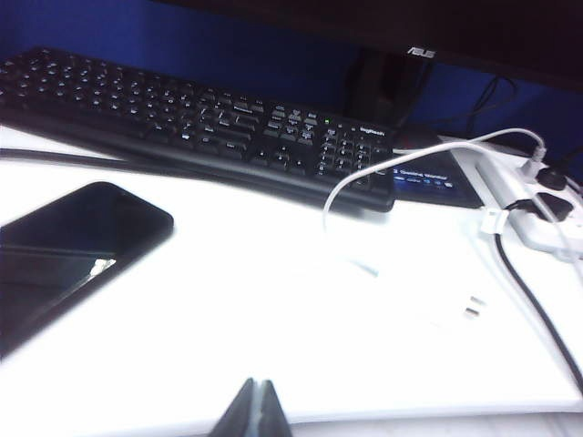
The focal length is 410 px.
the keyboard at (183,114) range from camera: 0.435 m
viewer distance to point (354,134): 0.470 m
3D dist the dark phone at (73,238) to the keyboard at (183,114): 0.193 m
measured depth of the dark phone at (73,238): 0.291 m
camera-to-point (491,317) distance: 0.342 m
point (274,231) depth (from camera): 0.367 m
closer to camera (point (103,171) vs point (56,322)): point (56,322)
